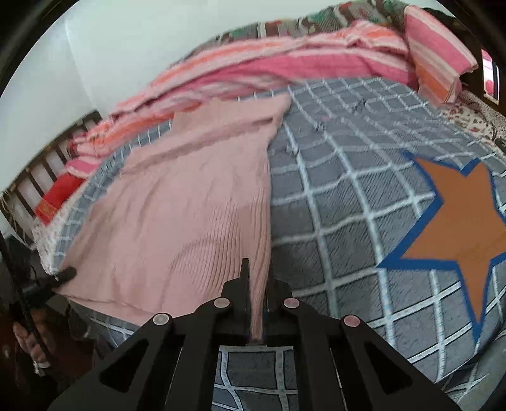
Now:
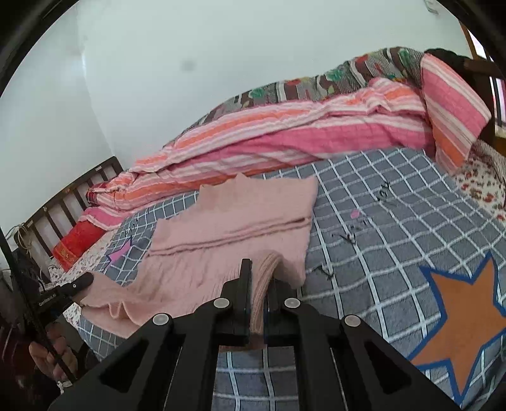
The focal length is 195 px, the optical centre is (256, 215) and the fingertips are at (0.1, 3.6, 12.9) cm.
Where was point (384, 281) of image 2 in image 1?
[356, 155]
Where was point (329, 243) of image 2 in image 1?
[296, 136]
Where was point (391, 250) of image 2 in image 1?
[365, 137]
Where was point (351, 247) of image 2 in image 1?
[318, 135]
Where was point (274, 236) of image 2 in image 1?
[240, 135]
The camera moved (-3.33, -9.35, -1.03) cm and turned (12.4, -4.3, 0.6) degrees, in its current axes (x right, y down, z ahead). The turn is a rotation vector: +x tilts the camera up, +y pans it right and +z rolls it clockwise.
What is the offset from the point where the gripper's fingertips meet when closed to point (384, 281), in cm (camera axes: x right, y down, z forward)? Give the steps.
In image 1: (356, 155)
Lens distortion: too large to triangulate
Depth by eye ≈ 17.0 cm
Right of the camera ≈ 13.9 cm
Down from the camera ≈ 7.2 cm
Offset = (right, down, depth) - fingertips = (13.9, 7.2, 17.0) - (0.1, 3.6, 12.9) = (13.8, 3.6, 4.1) cm
If I closed now, would that point be between the fingertips? no
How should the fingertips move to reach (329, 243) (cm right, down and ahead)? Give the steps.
In image 1: (296, 136)
Lens distortion: too large to triangulate
Depth by eye ≈ 26.1 cm
Right of the camera ≈ 10.2 cm
Down from the camera ≈ 3.9 cm
Offset = (right, down, depth) - fingertips = (10.2, 3.9, 26.1) - (0.1, 3.6, 12.9) = (10.1, 0.3, 13.2) cm
If I closed now, would that point be between the fingertips? no
